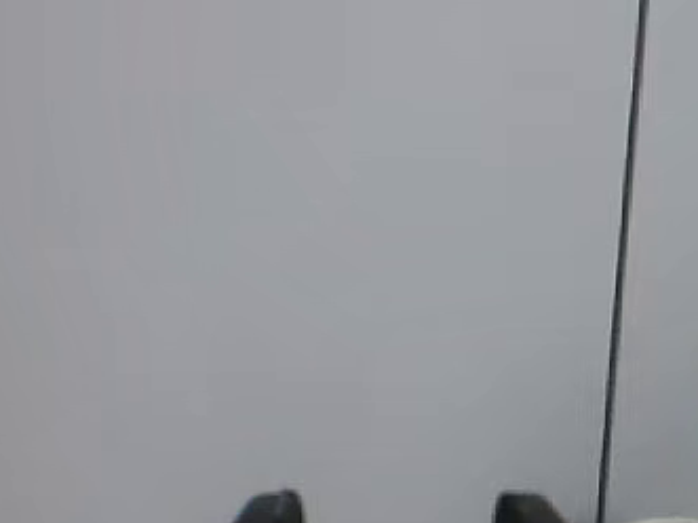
How far is the point at (528, 435) from where the picture was taken?
approx. 54.2 centimetres
Distance of the point at (460, 353) from the lens?
approx. 52.8 centimetres
Please tell me the depth of the point at (422, 161) as seen from the camera.
approx. 49.6 centimetres
